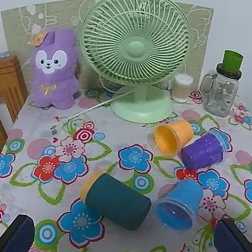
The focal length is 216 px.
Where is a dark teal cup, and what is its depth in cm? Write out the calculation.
Position in the image: (119, 203)
Edge pixels: (85, 184), (144, 217)
Apparent size = √((144 − 85)² + (217 − 184)²) = 68 px
Real size ≈ 11.3 cm
Depth = focal length × real size ÷ apparent size = 216 × 11.3 ÷ 68 = 35.9 cm
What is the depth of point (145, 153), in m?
0.48
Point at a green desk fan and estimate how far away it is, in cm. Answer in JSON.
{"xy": [136, 50], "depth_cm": 36.6}
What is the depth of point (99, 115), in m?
0.57
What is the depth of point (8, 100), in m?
0.61
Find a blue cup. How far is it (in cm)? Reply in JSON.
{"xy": [179, 204], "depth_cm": 30.8}
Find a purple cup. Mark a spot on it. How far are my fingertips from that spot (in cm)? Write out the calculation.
Where the fingertips would meet: pixel (122, 210), depth ≈ 13.1 cm
Purple cup: pixel (203, 152), depth ≈ 41.3 cm
Ahead = object depth − fingertip depth = 41.3 − 13.1 = 28.2 cm
Right of the fingertips ≈ 16.3 cm
Down from the fingertips ≈ -3.8 cm
Total distance = √(ahead² + right² + down²) = √(28.2² + 16.3² + (-3.8)²) = 32.8 cm
